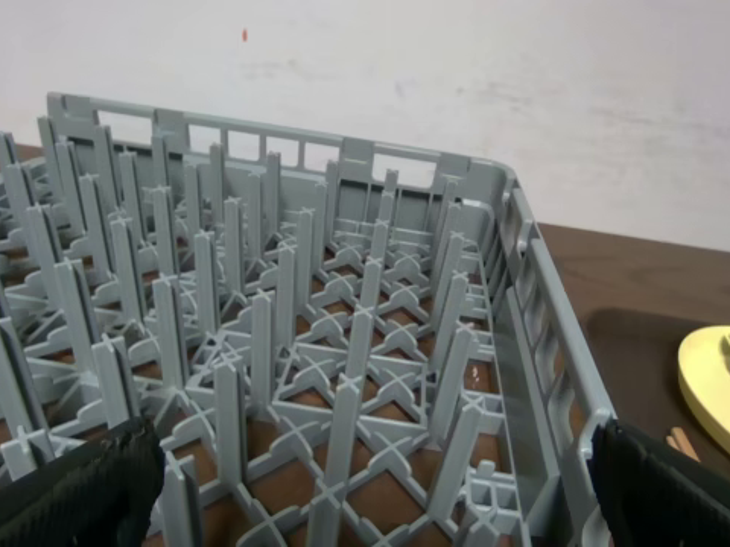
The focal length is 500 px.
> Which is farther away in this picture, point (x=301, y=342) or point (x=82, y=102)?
point (x=82, y=102)
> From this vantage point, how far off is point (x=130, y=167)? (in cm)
42.5
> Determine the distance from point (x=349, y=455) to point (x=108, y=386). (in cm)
11.5
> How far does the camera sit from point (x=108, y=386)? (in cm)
22.8
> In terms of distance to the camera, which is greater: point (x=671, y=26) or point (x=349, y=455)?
point (x=671, y=26)
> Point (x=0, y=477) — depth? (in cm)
24.6
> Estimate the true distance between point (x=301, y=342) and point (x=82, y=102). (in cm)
34.1
